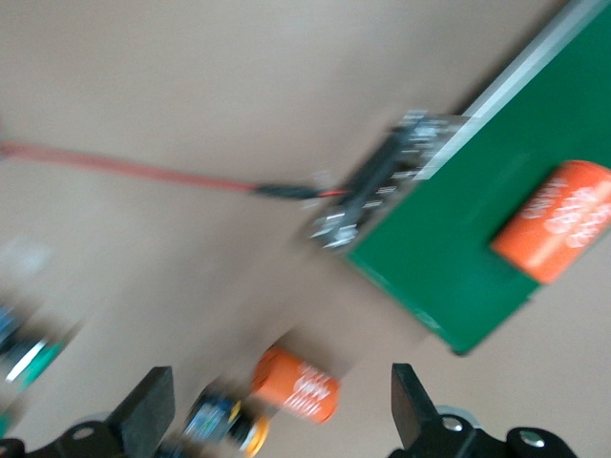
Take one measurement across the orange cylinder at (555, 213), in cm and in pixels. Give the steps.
Physical size ≈ 5.8 cm
Opposite edges: (534, 194), (589, 244)
Size in pixels = √((589 − 534)² + (244 − 194)²) = 74 px
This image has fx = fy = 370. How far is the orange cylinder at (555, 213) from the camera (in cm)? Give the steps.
Distance from the camera = focal length × physical size ÷ size in pixels = 370 × 5.8 ÷ 74 = 29.0 cm
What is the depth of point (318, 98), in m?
0.30
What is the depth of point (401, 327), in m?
0.39
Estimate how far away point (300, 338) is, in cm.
37.6
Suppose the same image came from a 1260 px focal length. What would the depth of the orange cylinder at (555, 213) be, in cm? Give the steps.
Distance from the camera = focal length × physical size ÷ size in pixels = 1260 × 5.8 ÷ 74 = 98.8 cm
